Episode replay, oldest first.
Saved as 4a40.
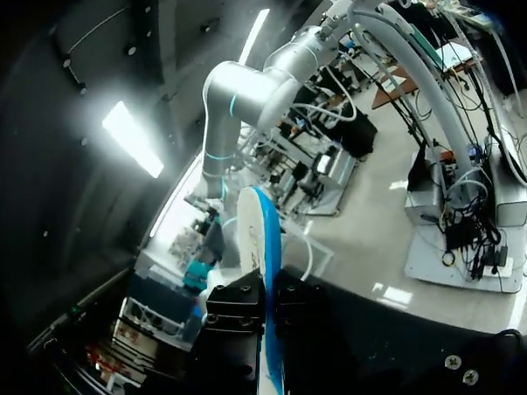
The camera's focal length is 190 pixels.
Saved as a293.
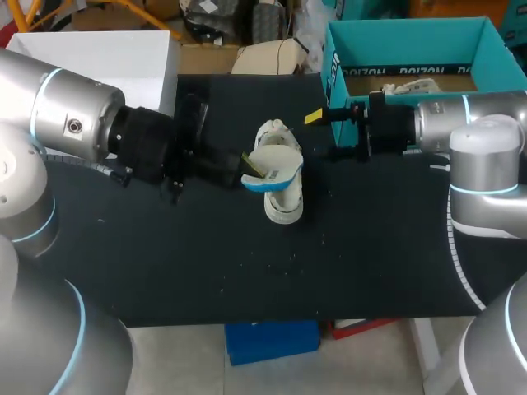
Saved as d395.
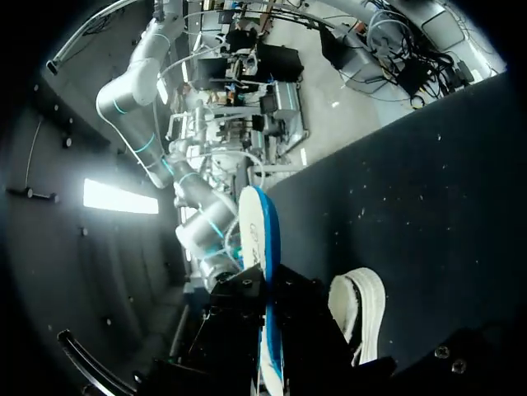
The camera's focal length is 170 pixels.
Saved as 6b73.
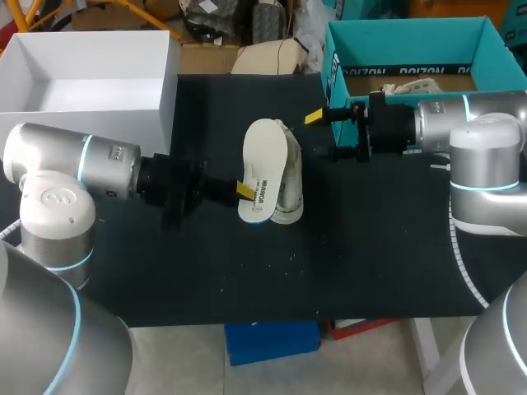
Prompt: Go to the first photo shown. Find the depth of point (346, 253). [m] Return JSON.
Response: {"answer_m": 1.4}

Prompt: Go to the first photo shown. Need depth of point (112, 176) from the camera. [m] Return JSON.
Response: {"answer_m": 2.6}

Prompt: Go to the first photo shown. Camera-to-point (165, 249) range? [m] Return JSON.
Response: {"answer_m": 4.6}

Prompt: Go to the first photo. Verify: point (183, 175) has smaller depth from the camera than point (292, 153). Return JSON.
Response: {"answer": false}

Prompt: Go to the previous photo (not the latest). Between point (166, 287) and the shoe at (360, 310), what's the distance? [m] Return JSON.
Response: {"answer_m": 5.6}

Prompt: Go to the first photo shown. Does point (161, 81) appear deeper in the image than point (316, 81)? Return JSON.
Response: {"answer": false}

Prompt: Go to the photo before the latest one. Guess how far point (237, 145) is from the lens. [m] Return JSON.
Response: {"answer_m": 3.8}

